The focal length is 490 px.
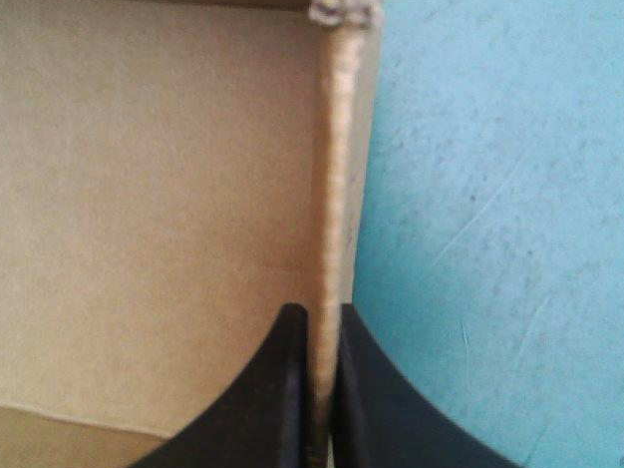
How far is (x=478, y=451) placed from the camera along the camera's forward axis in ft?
0.215

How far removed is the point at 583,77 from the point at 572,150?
0.094ft

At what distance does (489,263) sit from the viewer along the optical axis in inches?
7.83

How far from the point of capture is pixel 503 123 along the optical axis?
196 millimetres

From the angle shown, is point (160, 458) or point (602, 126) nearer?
point (160, 458)

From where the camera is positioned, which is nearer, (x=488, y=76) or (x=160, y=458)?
(x=160, y=458)

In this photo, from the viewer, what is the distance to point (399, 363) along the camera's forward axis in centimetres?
20.5

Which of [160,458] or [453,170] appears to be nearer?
[160,458]

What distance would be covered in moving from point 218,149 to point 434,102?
8.9 centimetres

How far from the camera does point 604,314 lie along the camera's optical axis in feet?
0.637

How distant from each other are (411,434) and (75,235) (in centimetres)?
17.2

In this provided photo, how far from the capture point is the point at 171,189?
7.57 inches

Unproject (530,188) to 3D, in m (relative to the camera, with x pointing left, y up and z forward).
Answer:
(-0.086, 0.018, 0.195)

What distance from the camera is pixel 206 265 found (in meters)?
0.195

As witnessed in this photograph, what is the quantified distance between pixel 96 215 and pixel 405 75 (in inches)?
5.39

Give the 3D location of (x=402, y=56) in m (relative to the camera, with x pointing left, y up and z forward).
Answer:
(-0.037, 0.073, 0.199)

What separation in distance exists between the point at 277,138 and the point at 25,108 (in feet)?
0.339

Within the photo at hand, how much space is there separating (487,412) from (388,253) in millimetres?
74

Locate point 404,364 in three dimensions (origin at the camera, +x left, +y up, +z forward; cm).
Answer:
(-3.8, -5.3, 20.5)

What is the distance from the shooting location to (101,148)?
0.637 feet

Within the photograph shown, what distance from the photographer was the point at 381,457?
0.063 m
